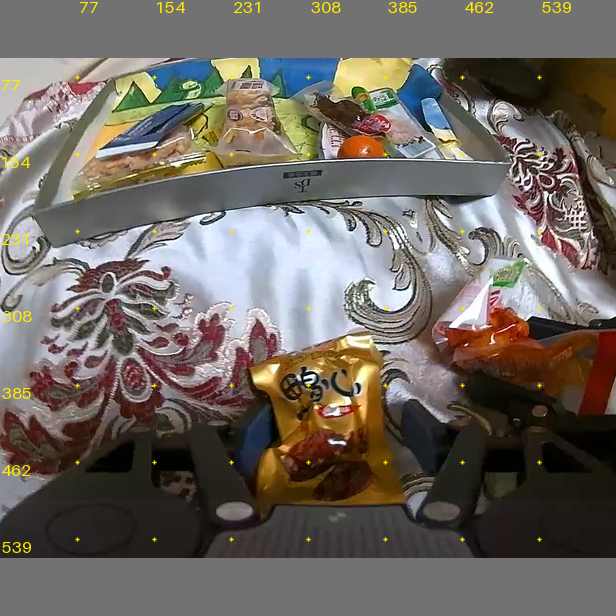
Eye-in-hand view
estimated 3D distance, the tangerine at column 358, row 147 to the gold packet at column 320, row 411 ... 168 millimetres.
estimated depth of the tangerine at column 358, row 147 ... 215 millimetres.
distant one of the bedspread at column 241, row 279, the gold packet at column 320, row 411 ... The bedspread.
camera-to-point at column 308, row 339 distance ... 180 millimetres.
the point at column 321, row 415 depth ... 144 millimetres.
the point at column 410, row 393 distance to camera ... 165 millimetres.
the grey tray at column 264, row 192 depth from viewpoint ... 214 millimetres.
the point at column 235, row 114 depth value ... 209 millimetres.
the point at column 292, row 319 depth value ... 184 millimetres.
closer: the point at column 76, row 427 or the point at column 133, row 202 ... The point at column 76, row 427.
